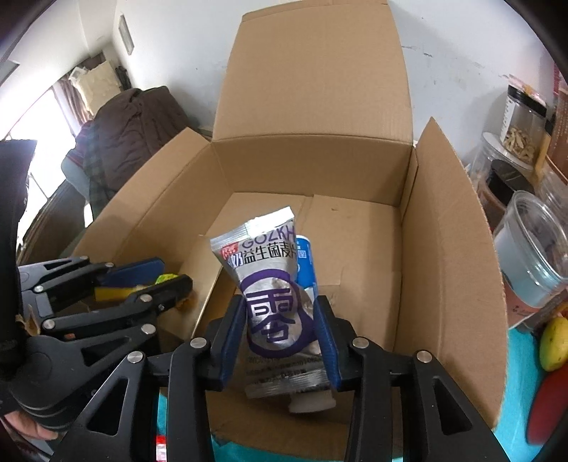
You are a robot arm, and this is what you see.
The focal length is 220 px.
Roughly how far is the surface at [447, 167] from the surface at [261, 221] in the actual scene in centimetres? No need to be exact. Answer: approximately 12cm
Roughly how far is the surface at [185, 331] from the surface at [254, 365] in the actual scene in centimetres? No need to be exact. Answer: approximately 7cm
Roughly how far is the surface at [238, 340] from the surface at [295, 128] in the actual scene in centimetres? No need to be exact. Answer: approximately 20cm
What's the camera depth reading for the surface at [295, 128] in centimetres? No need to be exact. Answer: approximately 21cm
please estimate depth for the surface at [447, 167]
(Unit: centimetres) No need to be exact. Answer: approximately 10cm
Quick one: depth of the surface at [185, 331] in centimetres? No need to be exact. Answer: approximately 15cm
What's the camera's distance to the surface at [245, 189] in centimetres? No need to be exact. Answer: approximately 29cm
